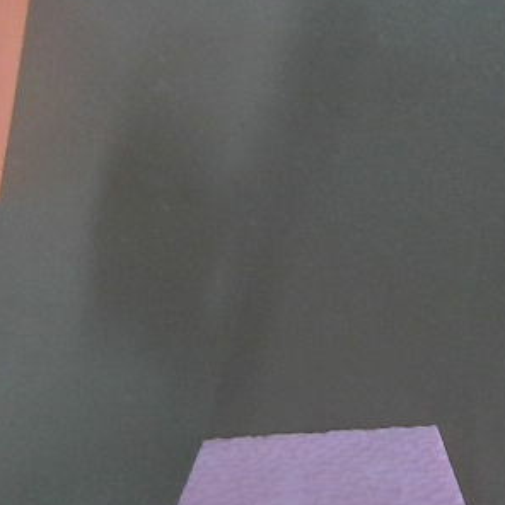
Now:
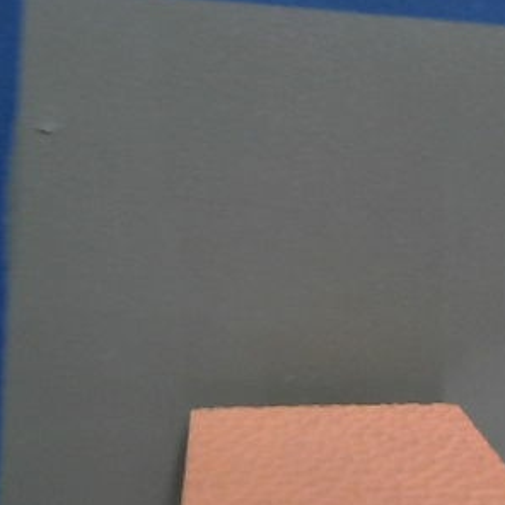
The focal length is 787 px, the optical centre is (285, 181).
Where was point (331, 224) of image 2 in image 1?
out of view
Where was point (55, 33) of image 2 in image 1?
out of view
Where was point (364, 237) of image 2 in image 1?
out of view
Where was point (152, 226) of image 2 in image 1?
out of view
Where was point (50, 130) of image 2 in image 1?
out of view
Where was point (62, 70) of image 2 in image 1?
out of view
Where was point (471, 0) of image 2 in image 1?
out of view
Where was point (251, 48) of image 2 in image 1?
out of view
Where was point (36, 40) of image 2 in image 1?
out of view
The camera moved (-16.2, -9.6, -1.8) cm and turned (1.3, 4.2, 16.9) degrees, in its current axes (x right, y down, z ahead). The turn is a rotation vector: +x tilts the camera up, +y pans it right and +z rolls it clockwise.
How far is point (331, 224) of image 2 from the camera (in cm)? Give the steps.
In image 1: out of view, so can't triangulate
Depth ~ 19.0 cm
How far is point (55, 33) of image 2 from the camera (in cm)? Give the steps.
In image 1: out of view, so can't triangulate
Depth ~ 18.3 cm
